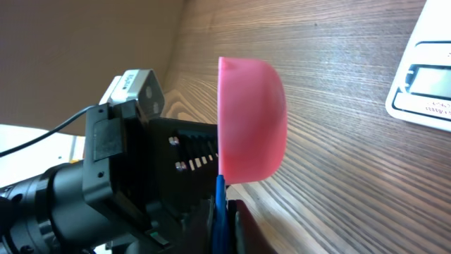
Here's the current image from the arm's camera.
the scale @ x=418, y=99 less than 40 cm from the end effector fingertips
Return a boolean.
true
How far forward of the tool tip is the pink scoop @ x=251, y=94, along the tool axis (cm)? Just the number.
4
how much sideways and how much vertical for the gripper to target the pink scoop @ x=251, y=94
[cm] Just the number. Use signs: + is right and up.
1, 4
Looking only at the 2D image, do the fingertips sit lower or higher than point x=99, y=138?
lower
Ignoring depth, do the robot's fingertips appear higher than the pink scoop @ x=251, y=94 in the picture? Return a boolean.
false
